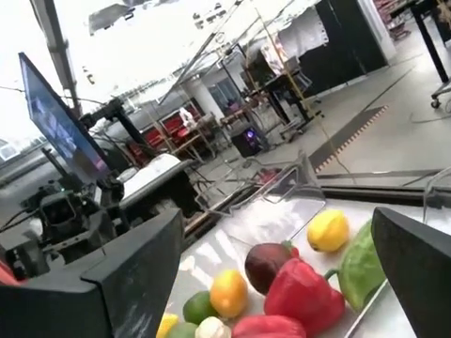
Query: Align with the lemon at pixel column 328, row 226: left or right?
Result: Right
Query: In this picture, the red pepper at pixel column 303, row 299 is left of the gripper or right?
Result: Right
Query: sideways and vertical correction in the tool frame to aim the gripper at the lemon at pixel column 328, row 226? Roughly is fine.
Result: Right: 94 millimetres and down: 159 millimetres
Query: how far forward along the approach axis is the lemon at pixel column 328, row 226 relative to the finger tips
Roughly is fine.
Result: 263 millimetres
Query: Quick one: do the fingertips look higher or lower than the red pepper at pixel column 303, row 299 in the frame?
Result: Higher
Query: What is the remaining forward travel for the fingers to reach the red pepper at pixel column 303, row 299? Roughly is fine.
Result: 143 millimetres
